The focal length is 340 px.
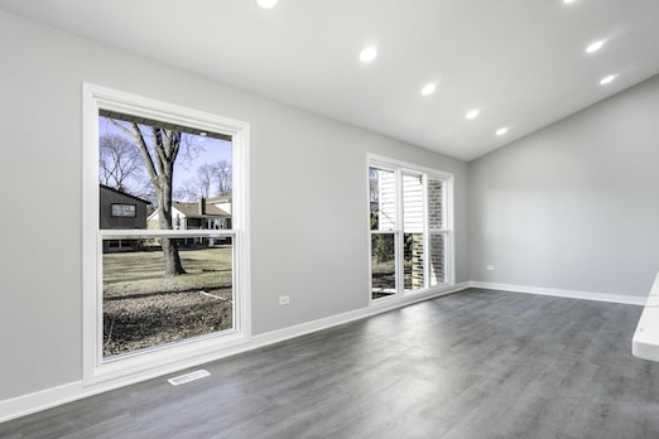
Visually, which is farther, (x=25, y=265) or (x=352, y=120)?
(x=352, y=120)

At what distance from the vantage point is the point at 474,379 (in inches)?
109

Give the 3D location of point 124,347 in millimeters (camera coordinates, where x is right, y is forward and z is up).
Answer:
(-1722, 2776, -1078)

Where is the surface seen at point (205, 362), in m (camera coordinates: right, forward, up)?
(-1.15, 3.06, -1.32)

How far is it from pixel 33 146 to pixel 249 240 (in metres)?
1.84

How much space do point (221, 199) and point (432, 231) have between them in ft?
14.5

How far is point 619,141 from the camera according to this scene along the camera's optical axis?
19.3ft

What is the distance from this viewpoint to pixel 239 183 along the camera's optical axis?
3.52 metres

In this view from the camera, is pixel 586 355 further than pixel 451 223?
No

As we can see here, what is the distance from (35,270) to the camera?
7.37ft

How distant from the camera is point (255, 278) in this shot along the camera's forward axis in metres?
3.52

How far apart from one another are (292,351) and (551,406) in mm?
2155

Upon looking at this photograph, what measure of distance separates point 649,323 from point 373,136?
13.9 ft

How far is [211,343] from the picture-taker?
3.18 m

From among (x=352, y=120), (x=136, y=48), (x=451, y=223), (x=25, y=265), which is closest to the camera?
(x=25, y=265)

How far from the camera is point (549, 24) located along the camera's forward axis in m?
3.65

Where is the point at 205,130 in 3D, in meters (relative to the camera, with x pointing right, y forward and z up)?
(-1.21, 3.30, 0.86)

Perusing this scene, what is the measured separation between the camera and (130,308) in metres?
2.86

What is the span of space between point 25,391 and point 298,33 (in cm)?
332

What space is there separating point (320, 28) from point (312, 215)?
6.56ft

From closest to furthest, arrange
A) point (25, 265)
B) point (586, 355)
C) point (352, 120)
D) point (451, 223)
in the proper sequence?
point (25, 265) < point (586, 355) < point (352, 120) < point (451, 223)

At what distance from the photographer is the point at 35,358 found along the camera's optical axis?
222 cm

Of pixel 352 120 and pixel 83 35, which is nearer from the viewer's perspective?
pixel 83 35
